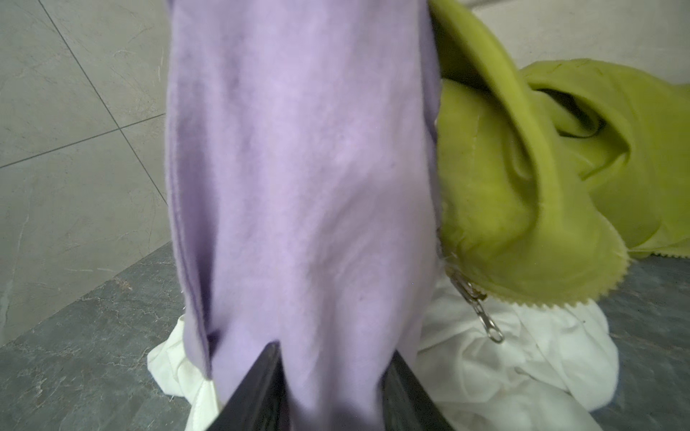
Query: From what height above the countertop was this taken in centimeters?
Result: The camera is at 21.0 cm.
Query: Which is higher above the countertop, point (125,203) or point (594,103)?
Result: Point (594,103) is higher.
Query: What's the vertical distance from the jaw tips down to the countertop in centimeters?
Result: I'd estimate 11.8 cm.
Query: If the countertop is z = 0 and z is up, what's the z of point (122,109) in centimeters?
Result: Its height is 19.9 cm.
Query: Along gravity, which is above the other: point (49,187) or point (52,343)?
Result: Point (49,187) is higher.
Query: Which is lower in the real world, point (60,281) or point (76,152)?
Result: It's point (60,281).
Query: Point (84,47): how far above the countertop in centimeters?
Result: It's 28.4 cm up.
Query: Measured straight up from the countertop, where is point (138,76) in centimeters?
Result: It's 23.6 cm up.
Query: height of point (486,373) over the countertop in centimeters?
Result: Its height is 3.7 cm.
